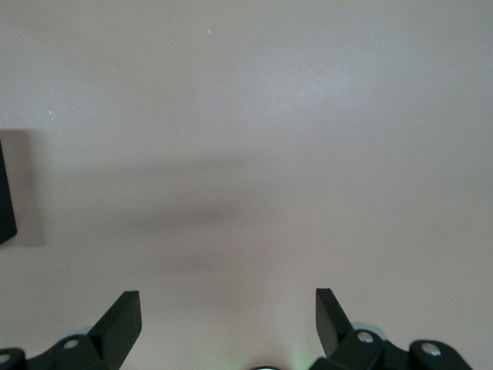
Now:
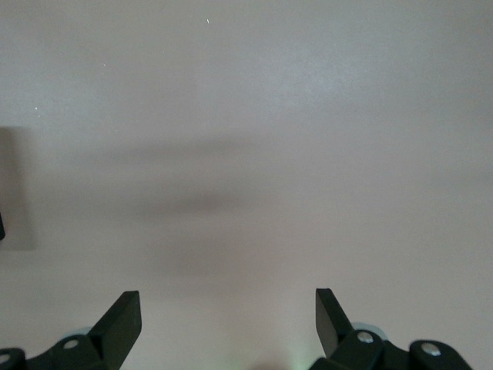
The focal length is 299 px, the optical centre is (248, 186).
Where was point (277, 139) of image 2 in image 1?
[274, 139]
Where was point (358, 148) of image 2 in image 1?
[350, 147]
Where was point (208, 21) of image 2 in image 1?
[209, 31]
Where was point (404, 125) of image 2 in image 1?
[392, 125]
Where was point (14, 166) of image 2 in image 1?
[27, 166]
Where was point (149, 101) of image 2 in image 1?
[155, 104]
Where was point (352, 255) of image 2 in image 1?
[347, 250]
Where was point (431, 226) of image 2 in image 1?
[422, 221]
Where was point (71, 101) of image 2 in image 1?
[82, 105]
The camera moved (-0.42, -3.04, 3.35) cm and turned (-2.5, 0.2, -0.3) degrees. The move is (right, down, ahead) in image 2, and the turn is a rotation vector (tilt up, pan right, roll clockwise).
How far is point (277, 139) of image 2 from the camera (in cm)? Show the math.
In image 1: (274, 139)
Lens distortion: small
With the camera's turn undone = (274, 139) rotated by (2.5, -0.2, 0.3) degrees = (273, 126)
Parallax in y = 126 − 139 = -13 px
Pixels from centre = 126 − 186 = -60 px
Depth = (focal length × move down − pixels from centre × move ahead) / parallax = (299 × (-3.04) − (-60) × 3.35) / (-13) = (-908.96 − (-201)) / (-13) = -707.96 / (-13) = 54.5 cm
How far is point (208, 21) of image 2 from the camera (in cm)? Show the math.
In image 1: (209, 31)
Lens distortion: small
With the camera's turn undone = (209, 31) rotated by (2.5, -0.2, 0.3) degrees = (208, 14)
Parallax in y = 14 − 21 = -7 px, too small to triangulate
Depth ≈ 49.7 cm
